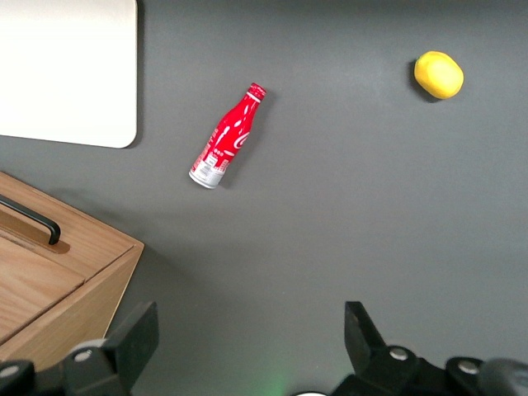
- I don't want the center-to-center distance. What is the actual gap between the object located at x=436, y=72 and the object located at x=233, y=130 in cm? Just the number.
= 23.3
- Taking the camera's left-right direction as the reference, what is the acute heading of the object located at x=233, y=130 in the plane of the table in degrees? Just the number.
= 56
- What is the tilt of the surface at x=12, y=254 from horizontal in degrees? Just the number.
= 89
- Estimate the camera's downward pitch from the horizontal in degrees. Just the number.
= 76
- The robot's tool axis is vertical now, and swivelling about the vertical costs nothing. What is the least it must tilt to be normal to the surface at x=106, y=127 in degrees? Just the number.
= 0
